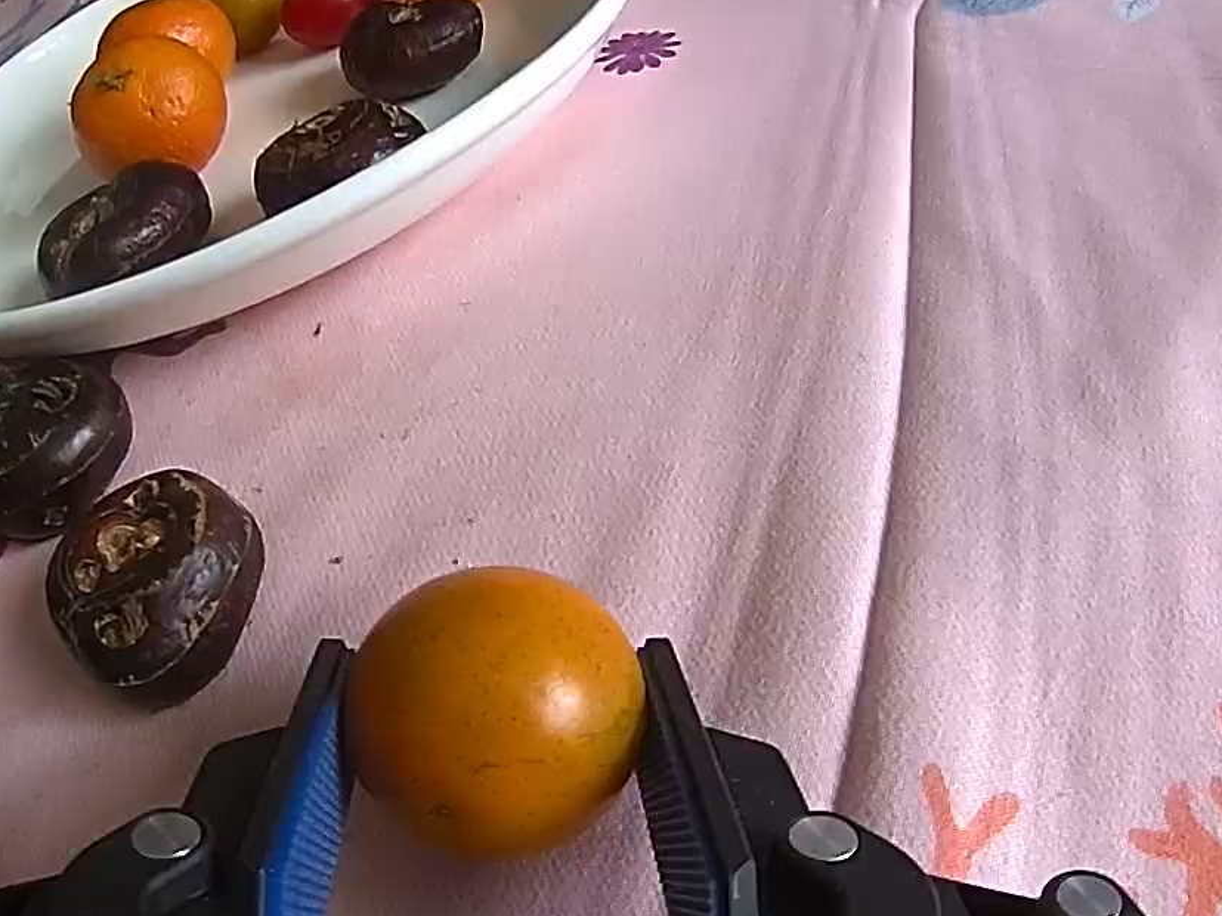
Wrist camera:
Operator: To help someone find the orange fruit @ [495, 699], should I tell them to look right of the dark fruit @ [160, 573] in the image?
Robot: yes
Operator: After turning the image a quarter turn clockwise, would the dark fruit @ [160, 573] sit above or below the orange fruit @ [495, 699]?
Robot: above
